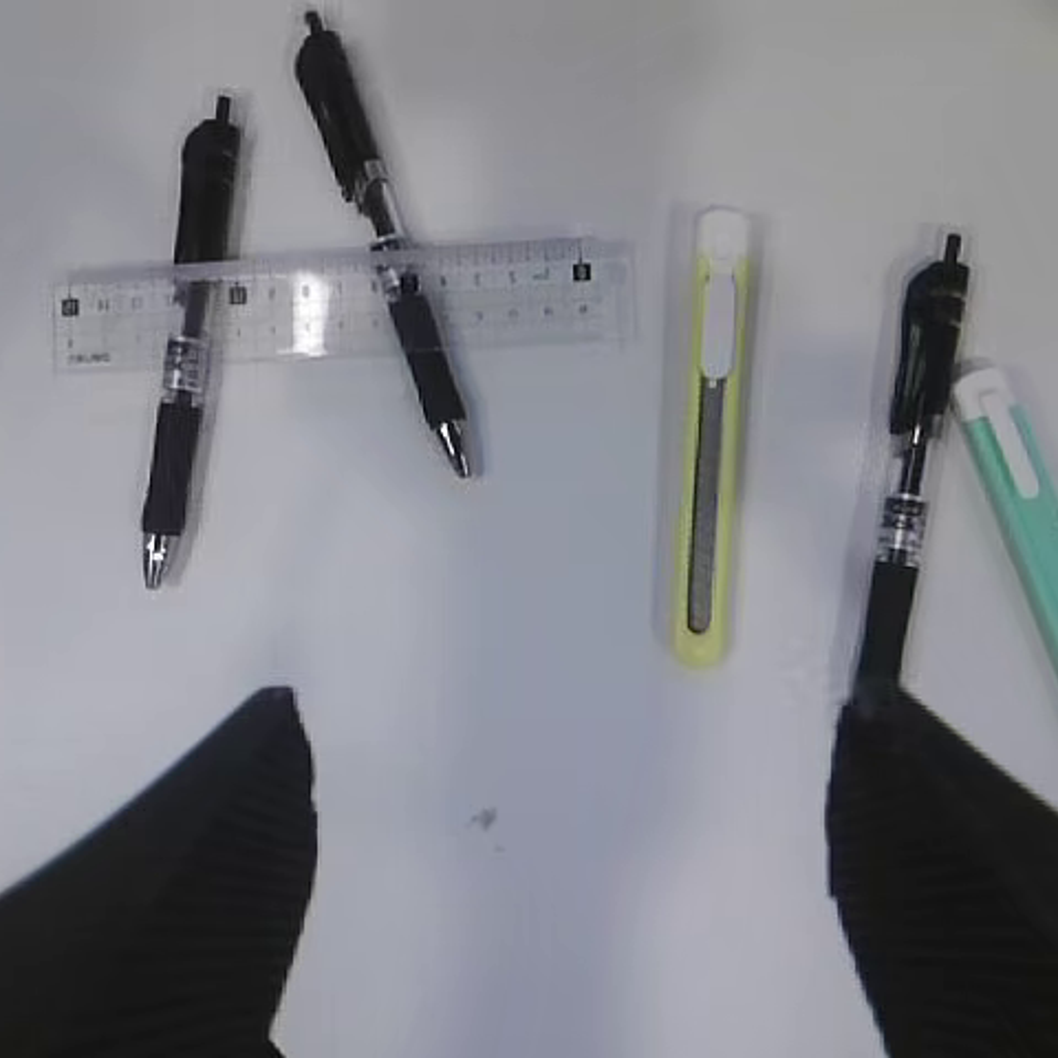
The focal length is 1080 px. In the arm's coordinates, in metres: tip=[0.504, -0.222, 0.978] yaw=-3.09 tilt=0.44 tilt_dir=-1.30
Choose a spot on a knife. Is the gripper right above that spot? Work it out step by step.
Knife: pixel (713, 441)
Where the gripper would land: (617, 575)
Error right in the image ≈ 0.027 m
Error up in the image ≈ 0.038 m
Image right, in the arm's axes = (cos(yaw), sin(yaw)) = (cos(-3.09), sin(-3.09)) = (-0.999, -0.052)
Image up, in the arm's axes = (-sin(yaw), cos(yaw)) = (0.052, -0.999)
Move = error right * image right + error up * image up = 0.027 * (-0.999, -0.052) + 0.038 * (0.052, -0.999) = (-0.025, -0.039) m
Target = tip + move = (0.504, -0.222) + (-0.025, -0.039) = (0.479, -0.261) m
Distance to move = sqrt((-0.025)^2 + (-0.039)^2) = 0.046 m
Lined up (within 0.02 m)? 0.046 >= 0.02, so no
